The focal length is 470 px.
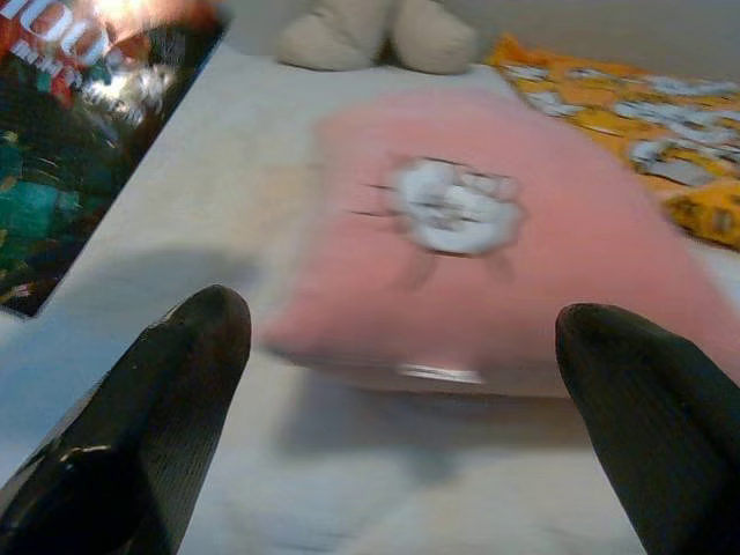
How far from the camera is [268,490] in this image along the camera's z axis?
264 mm

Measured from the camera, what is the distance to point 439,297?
0.778 ft

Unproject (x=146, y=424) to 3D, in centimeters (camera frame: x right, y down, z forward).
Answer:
(-2.8, 1.9, 5.9)

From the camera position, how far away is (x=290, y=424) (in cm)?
28.9

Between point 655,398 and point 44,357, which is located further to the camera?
point 44,357

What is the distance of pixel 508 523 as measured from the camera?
0.26m

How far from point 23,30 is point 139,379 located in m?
0.24

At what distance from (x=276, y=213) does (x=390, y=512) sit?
1.069ft

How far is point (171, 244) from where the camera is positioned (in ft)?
1.43

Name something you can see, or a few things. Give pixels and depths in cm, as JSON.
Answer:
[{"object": "pillow", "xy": [486, 244], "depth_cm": 25.6}]

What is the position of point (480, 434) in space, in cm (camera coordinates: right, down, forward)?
(6.9, 9.9, 28.9)

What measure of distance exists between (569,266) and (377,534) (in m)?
0.18

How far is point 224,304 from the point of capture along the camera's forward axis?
0.09 metres

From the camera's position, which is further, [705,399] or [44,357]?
[44,357]

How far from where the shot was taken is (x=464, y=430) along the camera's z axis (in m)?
0.29

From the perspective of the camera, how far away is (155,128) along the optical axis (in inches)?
9.50

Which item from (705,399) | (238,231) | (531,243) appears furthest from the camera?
(238,231)

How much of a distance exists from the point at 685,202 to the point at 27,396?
1.971ft
